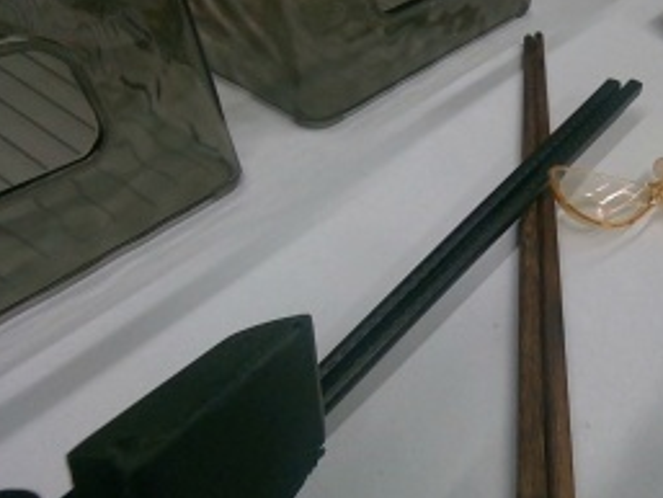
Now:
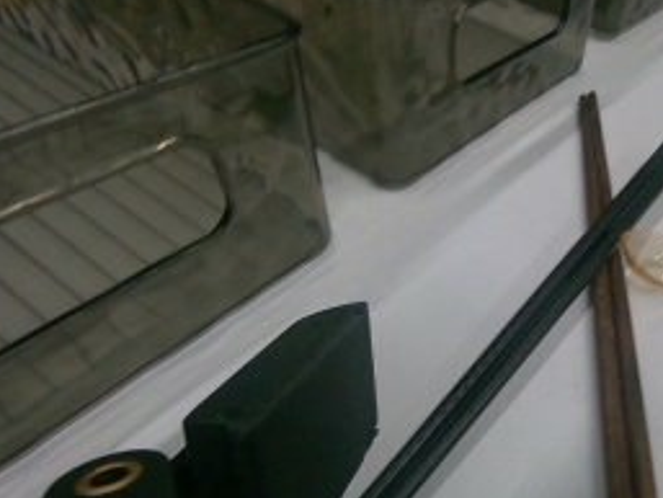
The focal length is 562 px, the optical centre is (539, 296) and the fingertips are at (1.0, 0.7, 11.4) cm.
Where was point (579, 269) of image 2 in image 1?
[504, 207]
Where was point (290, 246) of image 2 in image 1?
[194, 182]
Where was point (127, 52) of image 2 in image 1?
out of view
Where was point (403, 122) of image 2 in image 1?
[322, 55]
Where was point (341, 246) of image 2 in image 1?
[254, 184]
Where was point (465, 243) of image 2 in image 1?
[389, 182]
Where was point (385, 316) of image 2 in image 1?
[296, 254]
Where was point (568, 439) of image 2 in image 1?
[483, 379]
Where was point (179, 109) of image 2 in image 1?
[20, 4]
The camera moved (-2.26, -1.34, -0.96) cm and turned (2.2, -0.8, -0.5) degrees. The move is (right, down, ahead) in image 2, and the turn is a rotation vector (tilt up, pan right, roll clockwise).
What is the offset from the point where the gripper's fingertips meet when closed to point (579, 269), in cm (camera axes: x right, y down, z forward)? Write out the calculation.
In image 1: (504, 207)
Lens distortion: small
With the camera's turn undone = (504, 207) rotated by (-2.2, 0.8, 0.5) degrees = (513, 229)
Disparity in x = 513 - 579 = -66 px
Pixels from centre = 513 - 539 = -26 px
Depth = (focal length · move right - pixels from centre · move ahead) / disparity = (562 · (-2.26) - (-26) · (-0.96)) / (-66) = (-1270.12 - 24.96) / (-66) = -1295.08 / (-66) = 19.6 cm
Right of the camera = (x - centre x) · depth / focal length = (579 - 539) · 19.6 / 562 = 1.4 cm
Down from the camera = (y - centre y) · depth / focal length = (269 - 296) · 19.6 / 562 = -0.9 cm
From the fingertips = (right, down, depth) - fingertips = (1.4, -0.9, 19.6) - (1.0, 0.7, 11.4) = (0.4, -1.6, 8.2) cm
Between the fingers? no
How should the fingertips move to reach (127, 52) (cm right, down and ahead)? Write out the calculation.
In image 1: out of view, so can't triangulate
Estimated depth ≈ 21.2 cm
Right of the camera ≈ -15.7 cm
Down from the camera ≈ -9.3 cm
From the fingertips = (right, down, depth) - fingertips = (-15.7, -9.3, 21.2) - (1.0, 0.7, 11.4) = (-16.7, -10.0, 9.8) cm
Between the fingers? no
